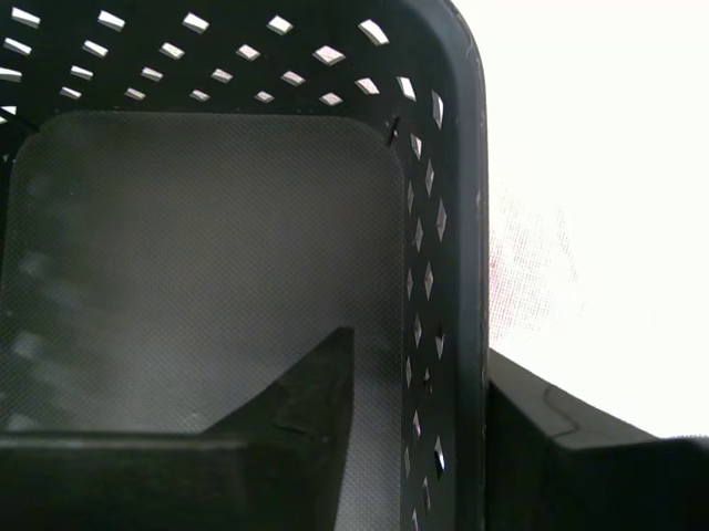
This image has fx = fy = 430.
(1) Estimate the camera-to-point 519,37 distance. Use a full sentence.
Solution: Relative to the camera, point 519,37 sits at a depth of 13.8 centimeters.
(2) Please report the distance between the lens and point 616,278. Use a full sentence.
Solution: The distance from the camera to point 616,278 is 13.3 centimeters.
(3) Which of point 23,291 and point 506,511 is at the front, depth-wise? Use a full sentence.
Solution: Looking at point 23,291 and point 506,511, what sits nearer the lens is point 506,511.
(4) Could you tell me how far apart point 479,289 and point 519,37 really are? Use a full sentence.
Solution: distance from point 479,289 to point 519,37 is roughly 10.6 centimeters
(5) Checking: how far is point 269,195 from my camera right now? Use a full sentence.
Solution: The camera sees point 269,195 at a depth of 13.1 centimeters.
